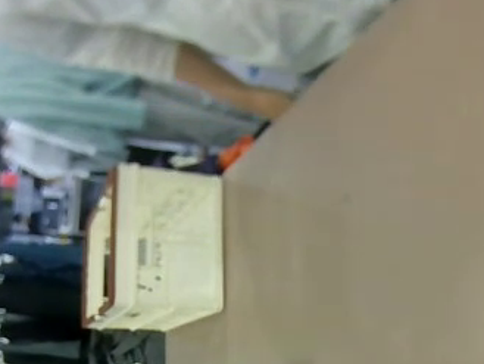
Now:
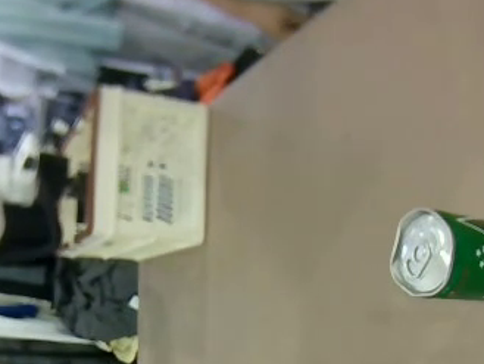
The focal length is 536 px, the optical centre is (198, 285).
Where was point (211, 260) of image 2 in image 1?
[232, 326]
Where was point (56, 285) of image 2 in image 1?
[91, 358]
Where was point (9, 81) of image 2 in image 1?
[43, 163]
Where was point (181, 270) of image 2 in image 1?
[205, 338]
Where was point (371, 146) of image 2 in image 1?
[365, 202]
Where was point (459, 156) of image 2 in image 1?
[443, 202]
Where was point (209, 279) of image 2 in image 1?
[230, 344]
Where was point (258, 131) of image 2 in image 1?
[266, 198]
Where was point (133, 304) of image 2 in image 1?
out of view
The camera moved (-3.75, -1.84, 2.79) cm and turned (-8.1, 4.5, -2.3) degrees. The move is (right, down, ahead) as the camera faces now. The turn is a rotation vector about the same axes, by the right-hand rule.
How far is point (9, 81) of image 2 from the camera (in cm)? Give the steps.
Match in image 1: (43, 163)
Lens distortion: too large to triangulate
Depth by eye ≈ 276.0 cm
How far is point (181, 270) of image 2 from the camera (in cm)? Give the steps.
Match in image 1: (205, 338)
Lens distortion: small
Without the rotation = (205, 338) rotated by (8.1, -4.5, 2.3) degrees = (162, 261)
Shift in x = 162 - 181 = -19 px
Pixels from centre = 162 - 198 = -36 px
Depth = (focal length * move right - pixels from centre * move ahead) / shift = (536 * (-3.75) - (-36) * 2.79) / (-19) = (-2010 - (-100.44)) / (-19) = -1909.56 / (-19) = 100.5 cm
